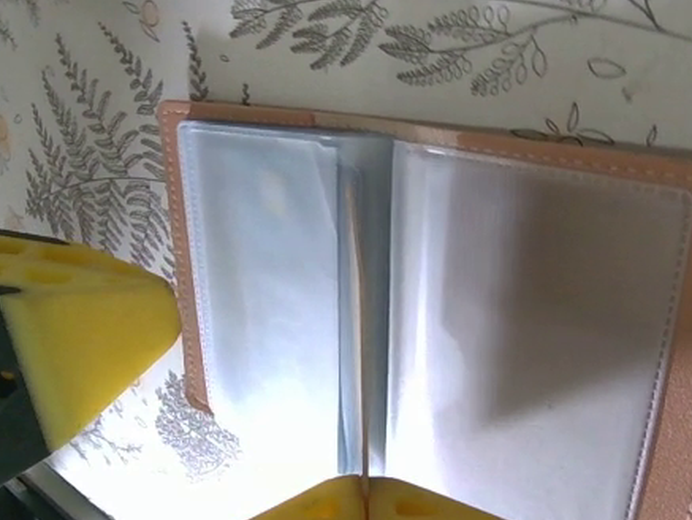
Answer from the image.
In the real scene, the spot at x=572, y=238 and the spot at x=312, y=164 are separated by 61 millimeters, point to point.
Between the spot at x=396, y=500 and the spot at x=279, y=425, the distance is 105 millimeters.
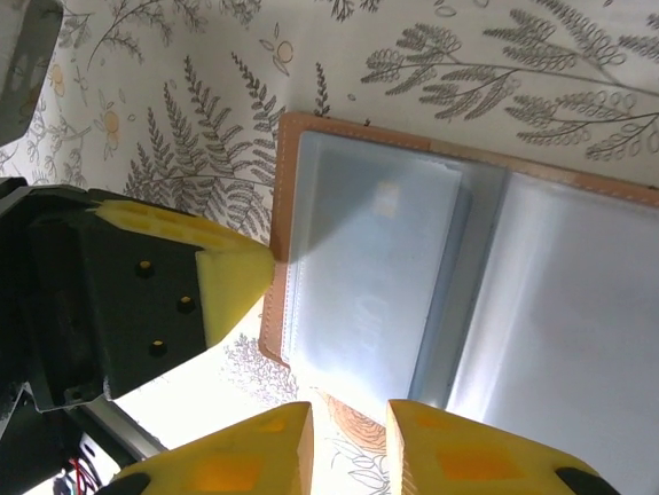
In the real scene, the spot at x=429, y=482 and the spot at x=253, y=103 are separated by 156 millimeters, point to point.
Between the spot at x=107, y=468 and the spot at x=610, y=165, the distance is 373 millimeters.
